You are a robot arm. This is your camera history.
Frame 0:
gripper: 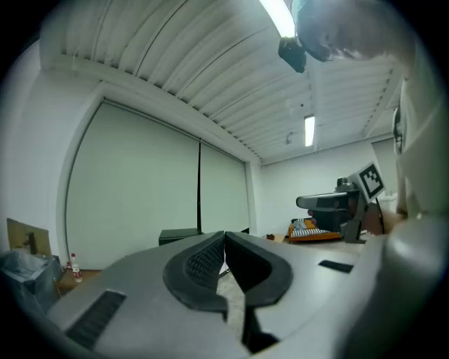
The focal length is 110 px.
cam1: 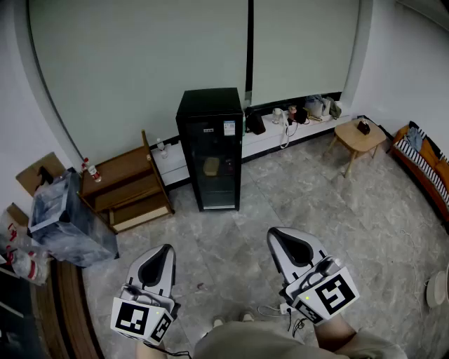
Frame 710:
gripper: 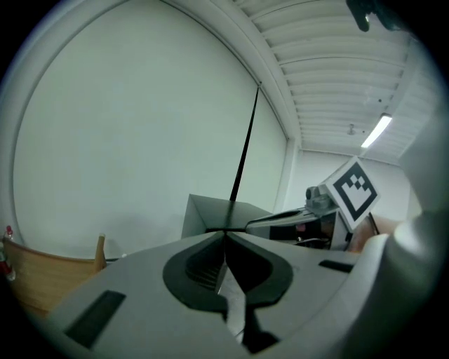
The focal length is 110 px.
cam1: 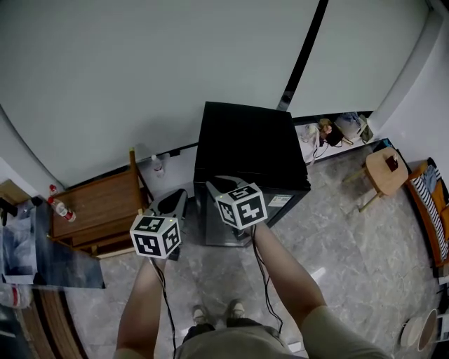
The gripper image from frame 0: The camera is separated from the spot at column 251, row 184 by 3.16 metres.
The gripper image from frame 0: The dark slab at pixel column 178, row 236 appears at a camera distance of 0.80 metres.
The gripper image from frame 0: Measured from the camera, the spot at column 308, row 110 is 1.59 metres away.
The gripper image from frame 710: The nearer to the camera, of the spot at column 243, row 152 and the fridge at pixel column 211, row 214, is the fridge at pixel column 211, row 214.
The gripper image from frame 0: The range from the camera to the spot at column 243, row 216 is 2.80 metres.
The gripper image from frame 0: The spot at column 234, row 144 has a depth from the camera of 2.64 metres.
